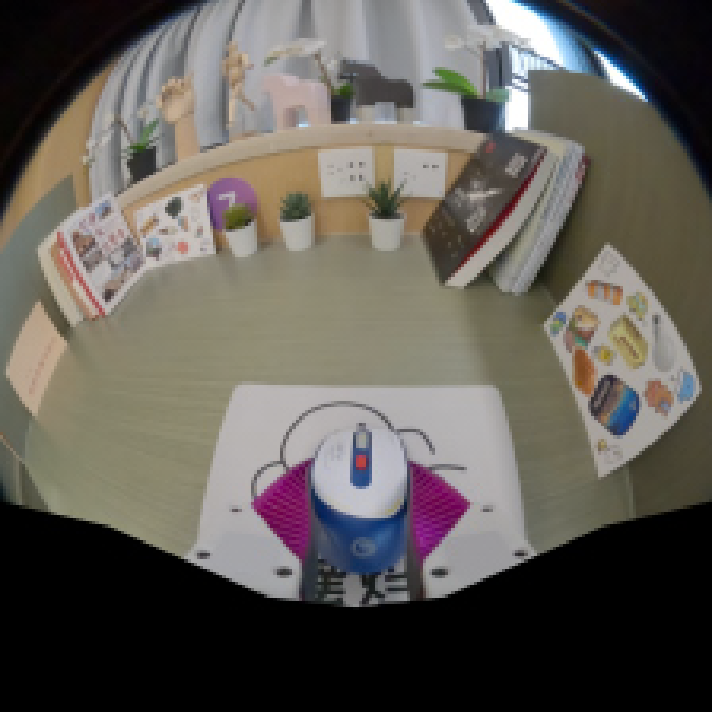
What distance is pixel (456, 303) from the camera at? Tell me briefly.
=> Looks like 33.5 centimetres.
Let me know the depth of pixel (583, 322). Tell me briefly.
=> Maybe 23.3 centimetres.
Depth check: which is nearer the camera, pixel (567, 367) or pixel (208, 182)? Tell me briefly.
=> Pixel (567, 367) sits closer.
